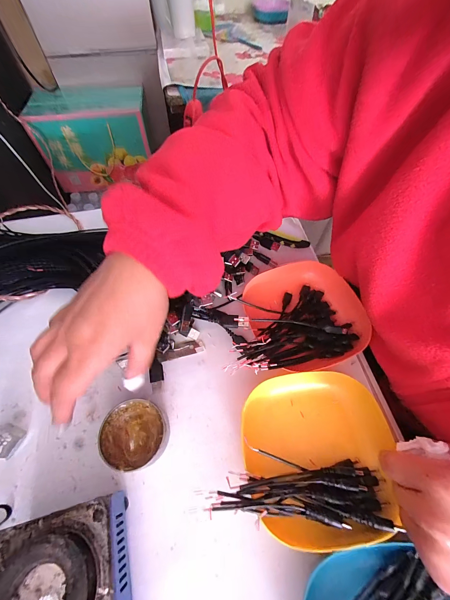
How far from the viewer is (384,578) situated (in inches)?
8.24

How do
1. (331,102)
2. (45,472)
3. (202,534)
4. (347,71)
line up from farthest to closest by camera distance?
(45,472)
(202,534)
(331,102)
(347,71)

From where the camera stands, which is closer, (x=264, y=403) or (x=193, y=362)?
(x=264, y=403)

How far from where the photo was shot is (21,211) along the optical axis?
0.431 m

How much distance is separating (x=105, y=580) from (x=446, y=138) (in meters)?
0.379

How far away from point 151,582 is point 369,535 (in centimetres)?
18.9

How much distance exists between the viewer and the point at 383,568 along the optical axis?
214 millimetres

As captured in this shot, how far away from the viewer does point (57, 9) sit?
63.5 centimetres

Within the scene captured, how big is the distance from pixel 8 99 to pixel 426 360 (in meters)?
1.084

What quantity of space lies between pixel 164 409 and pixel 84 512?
4.06 inches

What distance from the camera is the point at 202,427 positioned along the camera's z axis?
0.276 meters

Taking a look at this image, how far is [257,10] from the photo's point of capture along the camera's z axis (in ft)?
2.821

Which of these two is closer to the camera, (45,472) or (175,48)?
(45,472)

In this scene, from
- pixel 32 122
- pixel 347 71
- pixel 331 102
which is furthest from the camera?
pixel 32 122

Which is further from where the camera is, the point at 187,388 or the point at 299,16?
the point at 299,16

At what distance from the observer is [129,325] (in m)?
0.194

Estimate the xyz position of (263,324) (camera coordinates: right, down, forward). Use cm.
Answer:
(4.7, 3.0, 30.6)

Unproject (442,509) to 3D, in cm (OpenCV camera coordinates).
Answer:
(13.6, 13.2, 16.1)

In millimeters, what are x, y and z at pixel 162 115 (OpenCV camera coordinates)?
(-230, -680, 940)

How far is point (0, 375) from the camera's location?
0.987 ft

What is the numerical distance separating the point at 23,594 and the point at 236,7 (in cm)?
140.5

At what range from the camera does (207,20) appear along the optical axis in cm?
80.8

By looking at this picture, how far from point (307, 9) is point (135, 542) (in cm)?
113.1
